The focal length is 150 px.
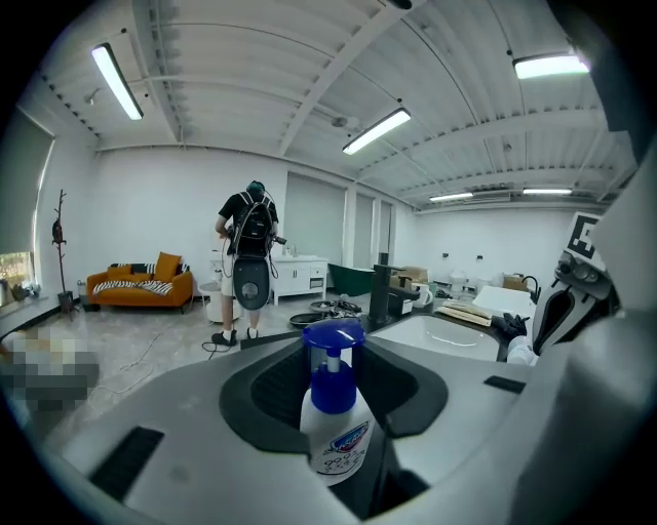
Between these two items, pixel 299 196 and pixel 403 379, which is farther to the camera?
pixel 299 196

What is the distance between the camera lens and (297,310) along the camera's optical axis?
2332mm

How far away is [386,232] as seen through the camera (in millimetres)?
4587

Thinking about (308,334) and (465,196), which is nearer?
(308,334)

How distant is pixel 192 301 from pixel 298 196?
282.1 cm

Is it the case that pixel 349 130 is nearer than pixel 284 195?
Yes

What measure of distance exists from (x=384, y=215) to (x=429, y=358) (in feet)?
16.150

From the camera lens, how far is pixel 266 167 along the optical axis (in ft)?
8.527

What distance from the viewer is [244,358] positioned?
2.79 inches

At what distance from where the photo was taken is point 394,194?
424.4 centimetres

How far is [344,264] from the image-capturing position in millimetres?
3816

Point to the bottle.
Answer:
(335, 436)

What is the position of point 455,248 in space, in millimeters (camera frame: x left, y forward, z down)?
(-3945, 4181, -433)

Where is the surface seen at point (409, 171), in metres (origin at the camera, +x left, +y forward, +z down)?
(-1.787, 3.069, -2.097)

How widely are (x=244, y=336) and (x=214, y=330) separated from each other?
1.354 ft

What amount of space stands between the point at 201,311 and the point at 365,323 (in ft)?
8.174

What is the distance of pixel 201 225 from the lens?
84.16 inches

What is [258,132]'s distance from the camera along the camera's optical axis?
2.031 m
